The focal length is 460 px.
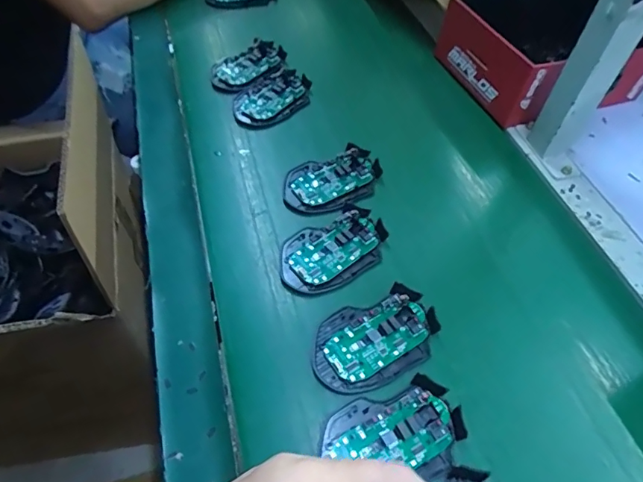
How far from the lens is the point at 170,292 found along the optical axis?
0.42 metres

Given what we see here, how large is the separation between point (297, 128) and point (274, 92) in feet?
0.21

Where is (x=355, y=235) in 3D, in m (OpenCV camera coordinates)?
(0.034, -0.006, 0.457)

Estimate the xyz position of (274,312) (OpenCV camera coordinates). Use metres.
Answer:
(-0.043, 0.064, 0.413)

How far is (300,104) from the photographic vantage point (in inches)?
23.26

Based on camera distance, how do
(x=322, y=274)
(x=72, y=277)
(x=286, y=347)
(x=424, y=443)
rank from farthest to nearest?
(x=72, y=277) → (x=322, y=274) → (x=286, y=347) → (x=424, y=443)

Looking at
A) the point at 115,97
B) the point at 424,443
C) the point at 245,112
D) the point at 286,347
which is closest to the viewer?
the point at 424,443

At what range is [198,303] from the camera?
0.42 meters

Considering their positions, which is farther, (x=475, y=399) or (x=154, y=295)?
(x=154, y=295)

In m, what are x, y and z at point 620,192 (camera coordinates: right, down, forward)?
(0.355, -0.057, 0.540)

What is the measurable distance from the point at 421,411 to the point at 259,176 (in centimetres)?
30.2

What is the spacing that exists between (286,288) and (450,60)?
17.08 inches

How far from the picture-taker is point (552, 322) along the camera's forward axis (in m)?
0.46

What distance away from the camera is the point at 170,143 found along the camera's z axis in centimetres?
54.1

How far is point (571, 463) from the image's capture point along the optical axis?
1.117ft

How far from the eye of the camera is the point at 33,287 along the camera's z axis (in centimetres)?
61.5

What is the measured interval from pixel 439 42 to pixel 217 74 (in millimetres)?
320

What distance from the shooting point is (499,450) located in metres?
0.34

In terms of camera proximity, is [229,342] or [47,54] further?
[47,54]

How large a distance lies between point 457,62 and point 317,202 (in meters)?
0.32

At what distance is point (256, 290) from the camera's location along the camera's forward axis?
42.5cm

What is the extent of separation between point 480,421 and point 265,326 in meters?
0.19

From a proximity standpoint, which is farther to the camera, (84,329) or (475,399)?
(84,329)
